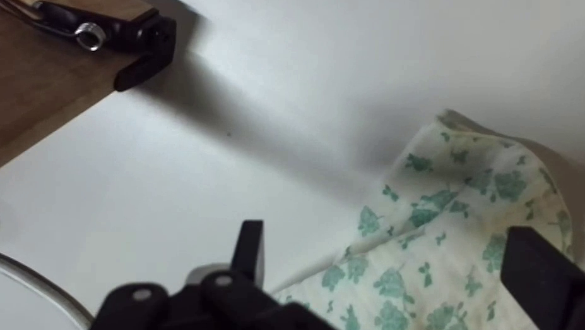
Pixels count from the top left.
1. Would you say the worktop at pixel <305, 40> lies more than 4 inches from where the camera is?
yes
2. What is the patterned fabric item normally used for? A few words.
Wiping or drying things
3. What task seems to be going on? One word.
Folding
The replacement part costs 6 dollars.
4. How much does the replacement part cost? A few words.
6 dollars
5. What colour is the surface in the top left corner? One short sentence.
It is brown.
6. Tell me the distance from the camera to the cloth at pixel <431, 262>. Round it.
Approximately 8 inches.
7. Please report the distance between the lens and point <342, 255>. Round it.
Approximately 10 inches.
